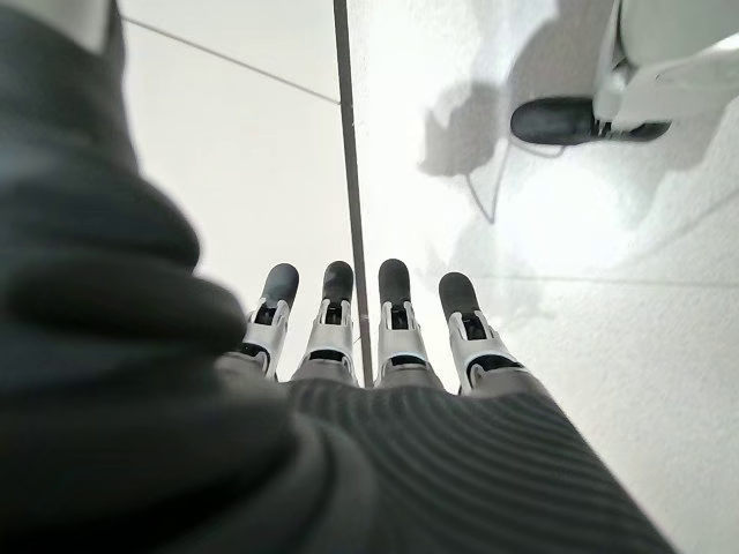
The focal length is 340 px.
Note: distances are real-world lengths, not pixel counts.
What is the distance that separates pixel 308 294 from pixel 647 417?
1.736ft

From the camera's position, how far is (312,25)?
0.441 m

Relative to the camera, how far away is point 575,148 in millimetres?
472

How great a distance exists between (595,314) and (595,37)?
1.217 feet

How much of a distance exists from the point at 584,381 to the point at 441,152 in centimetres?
41.9

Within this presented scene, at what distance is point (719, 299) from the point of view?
0.439 metres

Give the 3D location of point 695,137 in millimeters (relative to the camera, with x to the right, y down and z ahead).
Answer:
(438, -176, 413)

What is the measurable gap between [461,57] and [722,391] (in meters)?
0.584

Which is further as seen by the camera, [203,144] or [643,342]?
[643,342]

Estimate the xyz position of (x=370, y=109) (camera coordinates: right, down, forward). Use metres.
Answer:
(0.048, -0.283, 0.566)

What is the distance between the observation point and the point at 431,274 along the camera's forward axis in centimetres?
58.9

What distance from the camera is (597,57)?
0.432m

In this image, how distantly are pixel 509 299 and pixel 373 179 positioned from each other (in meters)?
0.299

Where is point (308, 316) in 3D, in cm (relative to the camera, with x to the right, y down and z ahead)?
(-4.3, 5.0, 45.9)

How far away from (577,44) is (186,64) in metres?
0.477

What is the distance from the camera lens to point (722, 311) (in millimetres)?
439

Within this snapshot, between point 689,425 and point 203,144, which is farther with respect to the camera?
point 689,425

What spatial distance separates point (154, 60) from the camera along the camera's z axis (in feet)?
0.870

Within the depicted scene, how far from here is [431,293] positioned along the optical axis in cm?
59.8

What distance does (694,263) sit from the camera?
44.4 cm

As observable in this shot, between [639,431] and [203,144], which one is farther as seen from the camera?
[639,431]
